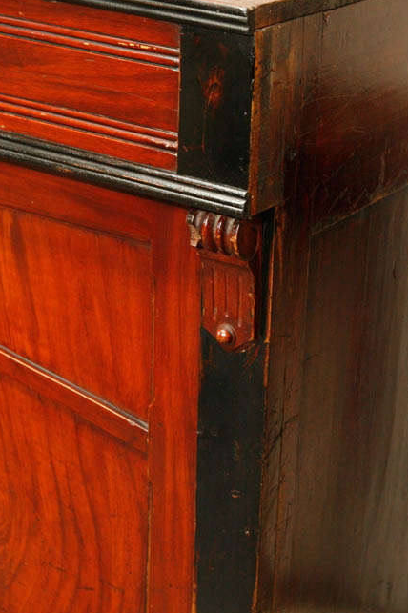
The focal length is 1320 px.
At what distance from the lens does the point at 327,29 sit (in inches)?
49.4

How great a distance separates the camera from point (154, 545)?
57.5 inches

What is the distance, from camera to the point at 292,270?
1.32 m

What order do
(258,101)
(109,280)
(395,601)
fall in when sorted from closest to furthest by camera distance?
(258,101) → (109,280) → (395,601)

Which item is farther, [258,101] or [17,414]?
[17,414]

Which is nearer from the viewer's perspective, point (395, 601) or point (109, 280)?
point (109, 280)

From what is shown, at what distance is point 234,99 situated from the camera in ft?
3.88

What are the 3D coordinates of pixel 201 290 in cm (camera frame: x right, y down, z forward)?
(0, -2, 132)

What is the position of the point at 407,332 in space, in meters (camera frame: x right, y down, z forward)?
(0.25, 0.03, 1.62)

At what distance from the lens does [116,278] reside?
4.60 ft

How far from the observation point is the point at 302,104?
125 cm

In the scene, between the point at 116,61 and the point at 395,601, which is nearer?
the point at 116,61

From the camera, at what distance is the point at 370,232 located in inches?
58.4

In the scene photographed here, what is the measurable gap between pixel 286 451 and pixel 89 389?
23 cm

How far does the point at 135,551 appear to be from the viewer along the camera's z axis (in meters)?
1.49

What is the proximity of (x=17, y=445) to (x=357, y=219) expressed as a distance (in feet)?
1.56

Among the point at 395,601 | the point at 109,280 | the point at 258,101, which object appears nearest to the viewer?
the point at 258,101

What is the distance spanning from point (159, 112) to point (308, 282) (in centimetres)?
25

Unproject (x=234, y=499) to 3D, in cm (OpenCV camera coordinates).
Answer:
(3, 20, 137)

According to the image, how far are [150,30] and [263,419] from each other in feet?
1.30

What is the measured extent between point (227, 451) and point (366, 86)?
400 mm

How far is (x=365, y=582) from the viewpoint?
5.51ft

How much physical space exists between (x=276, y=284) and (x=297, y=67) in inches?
8.3
